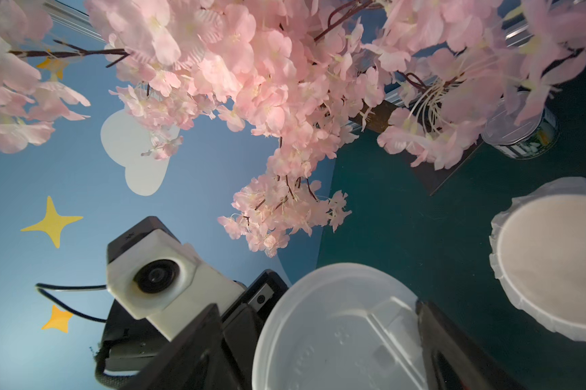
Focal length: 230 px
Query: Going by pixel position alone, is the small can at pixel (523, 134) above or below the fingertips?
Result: above
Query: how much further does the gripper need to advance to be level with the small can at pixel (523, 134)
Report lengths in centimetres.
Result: 24.6 cm
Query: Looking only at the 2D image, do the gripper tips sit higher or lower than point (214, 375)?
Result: higher
